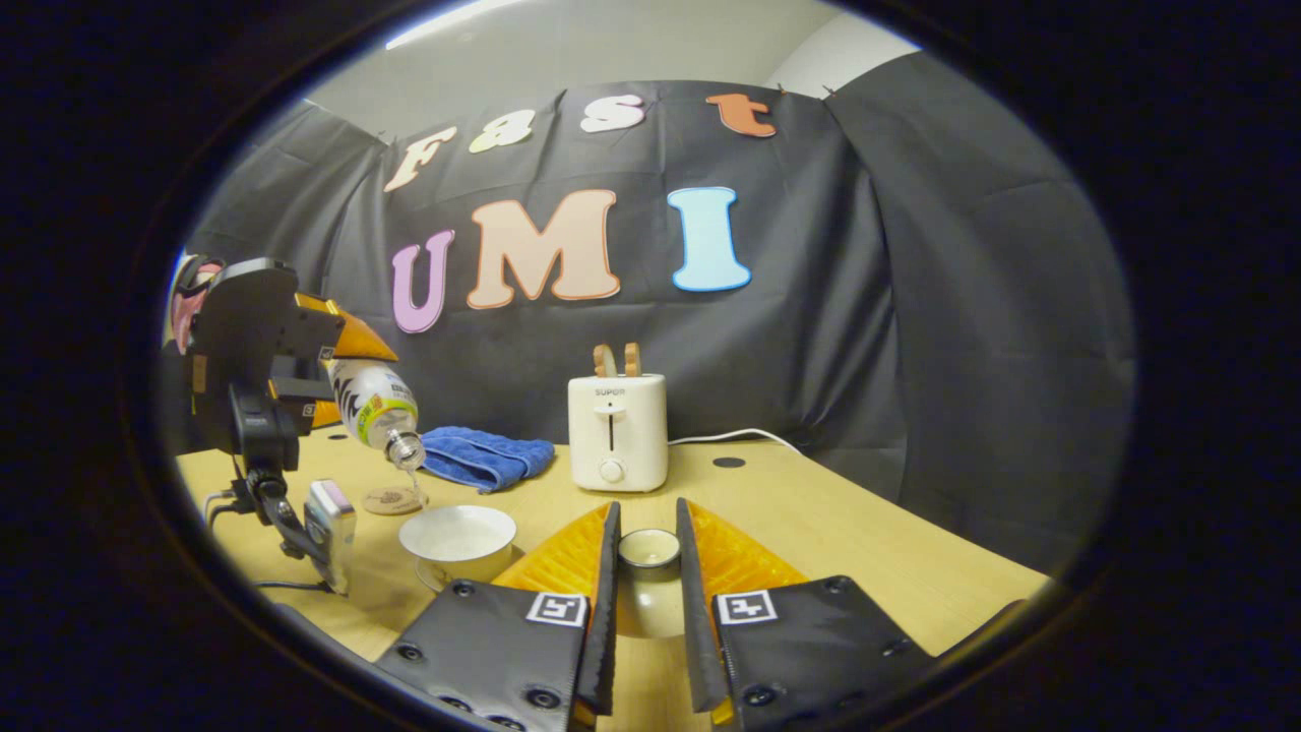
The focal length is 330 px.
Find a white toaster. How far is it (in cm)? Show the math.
Location: (616, 431)
Opposite edges: (570, 434), (666, 432)
Apparent size = √((666 − 570)² + (434 − 432)²) = 96 px
Actual size ≈ 13.4 cm
Depth = focal length × actual size ÷ apparent size = 330 × 13.4 ÷ 96 = 46.1 cm
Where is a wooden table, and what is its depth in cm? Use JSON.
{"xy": [813, 519], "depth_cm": 30.3}
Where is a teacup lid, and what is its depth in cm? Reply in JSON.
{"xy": [648, 585], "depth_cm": 10.6}
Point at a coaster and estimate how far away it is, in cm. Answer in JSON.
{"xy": [391, 499], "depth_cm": 30.3}
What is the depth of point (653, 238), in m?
0.725
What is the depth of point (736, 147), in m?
0.699
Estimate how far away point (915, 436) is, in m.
0.528
